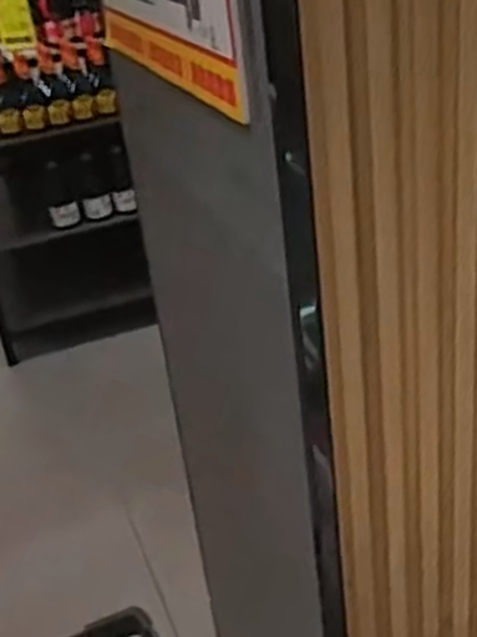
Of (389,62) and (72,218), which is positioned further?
(72,218)

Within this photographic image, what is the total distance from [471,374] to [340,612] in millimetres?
267

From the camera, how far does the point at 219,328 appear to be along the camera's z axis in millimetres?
1218

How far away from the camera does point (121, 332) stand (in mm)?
2658

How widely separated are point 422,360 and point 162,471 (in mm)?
2018

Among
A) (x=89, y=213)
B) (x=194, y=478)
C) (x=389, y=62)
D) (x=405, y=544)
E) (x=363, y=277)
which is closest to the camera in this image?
(x=389, y=62)

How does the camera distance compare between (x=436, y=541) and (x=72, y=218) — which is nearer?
(x=436, y=541)

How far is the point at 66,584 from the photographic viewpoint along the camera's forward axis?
244.9cm

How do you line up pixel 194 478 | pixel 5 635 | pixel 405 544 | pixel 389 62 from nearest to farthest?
pixel 389 62 < pixel 405 544 < pixel 194 478 < pixel 5 635

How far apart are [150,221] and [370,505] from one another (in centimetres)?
55.0

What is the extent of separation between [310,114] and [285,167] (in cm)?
4.5

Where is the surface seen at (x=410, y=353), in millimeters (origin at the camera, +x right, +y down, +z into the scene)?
(139, 28, 667)

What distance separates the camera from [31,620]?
2.374m

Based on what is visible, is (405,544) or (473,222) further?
(405,544)

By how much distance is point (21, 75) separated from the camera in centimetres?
268.0

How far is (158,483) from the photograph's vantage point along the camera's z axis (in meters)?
2.523

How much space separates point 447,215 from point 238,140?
17.1cm

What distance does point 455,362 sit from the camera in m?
0.692

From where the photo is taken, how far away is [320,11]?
0.522 m

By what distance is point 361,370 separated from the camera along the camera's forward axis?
0.655 m

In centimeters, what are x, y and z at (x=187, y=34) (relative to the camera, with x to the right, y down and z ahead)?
(-4.2, -23.4, 66.0)

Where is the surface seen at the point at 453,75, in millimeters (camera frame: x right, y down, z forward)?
(152, -172, 577)

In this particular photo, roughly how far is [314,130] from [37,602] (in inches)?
86.05
